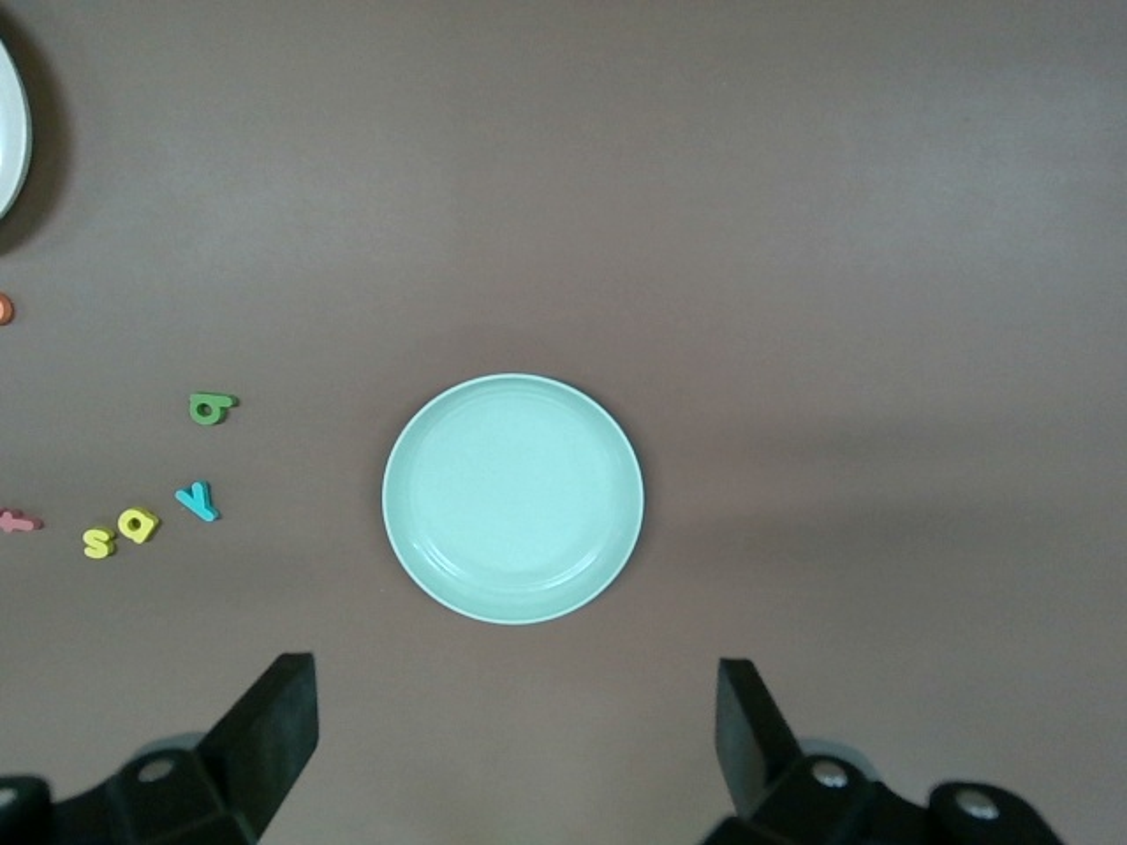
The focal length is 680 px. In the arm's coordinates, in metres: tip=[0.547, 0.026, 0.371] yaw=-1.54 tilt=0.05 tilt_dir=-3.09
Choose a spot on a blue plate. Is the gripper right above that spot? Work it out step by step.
Blue plate: at (515, 502)
Going straight down, the gripper lands at: (548, 425)
Error right in the picture ≈ -0.028 m
Error up in the picture ≈ -0.062 m
Picture right, in the arm's axes = (cos(yaw), sin(yaw)) = (cos(-1.54), sin(-1.54)) = (0.031, -1.000)
Picture up, in the arm's axes = (-sin(yaw), cos(yaw)) = (1.000, 0.031)
Move = error right × picture right + error up × picture up = -0.028 × (0.031, -1.000) + (-0.062) × (1.000, 0.031) = (-0.063, 0.026) m
New position = tip + move = (0.547, 0.026) + (-0.063, 0.026) = (0.484, 0.052) m
Length of the move = √((-0.063)² + 0.026²) = 0.068 m
Lined up (within 0.02 m)? 0.068 ≥ 0.02, so no
